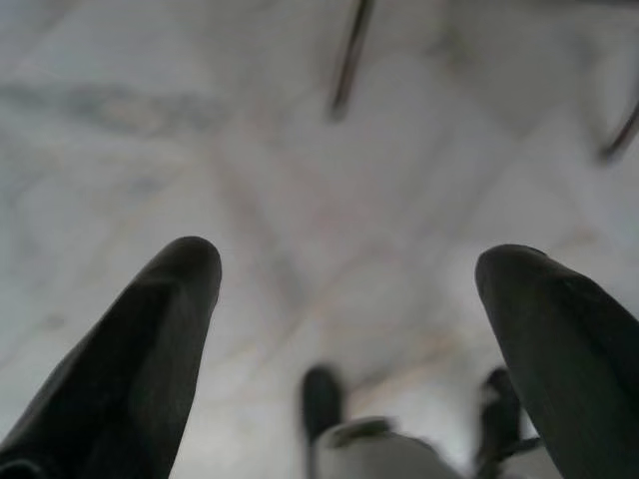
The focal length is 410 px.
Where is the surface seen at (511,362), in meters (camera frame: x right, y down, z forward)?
(0.043, 0.028, 0.092)

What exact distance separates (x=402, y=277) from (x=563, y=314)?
1.856 feet

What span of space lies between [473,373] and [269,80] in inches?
23.18

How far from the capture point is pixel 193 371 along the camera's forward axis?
81 mm

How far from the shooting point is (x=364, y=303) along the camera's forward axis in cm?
62.0

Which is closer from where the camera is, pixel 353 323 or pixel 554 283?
pixel 554 283

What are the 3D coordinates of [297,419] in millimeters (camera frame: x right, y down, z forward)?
(-37, 265, 594)

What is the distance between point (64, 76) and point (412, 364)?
30.91 inches

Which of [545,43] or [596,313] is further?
[545,43]

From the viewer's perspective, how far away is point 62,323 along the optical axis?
0.604 meters

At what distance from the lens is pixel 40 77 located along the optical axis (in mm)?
738

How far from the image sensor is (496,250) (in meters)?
0.104

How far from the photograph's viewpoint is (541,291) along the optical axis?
0.077m

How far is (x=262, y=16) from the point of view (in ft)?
2.439

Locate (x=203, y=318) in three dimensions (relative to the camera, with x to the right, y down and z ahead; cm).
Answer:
(-2.6, 1.7, 8.9)

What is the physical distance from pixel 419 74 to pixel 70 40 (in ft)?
2.150

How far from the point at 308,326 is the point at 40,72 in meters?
0.674

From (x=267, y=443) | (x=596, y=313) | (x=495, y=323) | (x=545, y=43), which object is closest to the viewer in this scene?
(x=596, y=313)

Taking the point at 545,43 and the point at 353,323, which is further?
the point at 545,43

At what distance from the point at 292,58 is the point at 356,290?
43.1cm

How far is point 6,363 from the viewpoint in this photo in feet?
1.944

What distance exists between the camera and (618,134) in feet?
2.380

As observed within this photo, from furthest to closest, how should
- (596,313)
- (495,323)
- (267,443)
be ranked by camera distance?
1. (267,443)
2. (495,323)
3. (596,313)
